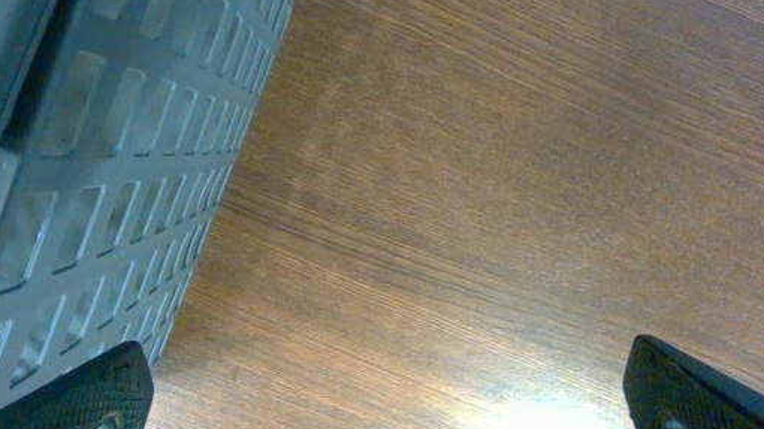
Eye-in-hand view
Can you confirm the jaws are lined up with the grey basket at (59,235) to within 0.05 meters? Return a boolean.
False
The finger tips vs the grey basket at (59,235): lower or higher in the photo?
Lower
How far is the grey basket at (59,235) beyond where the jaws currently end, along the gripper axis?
0.04 meters
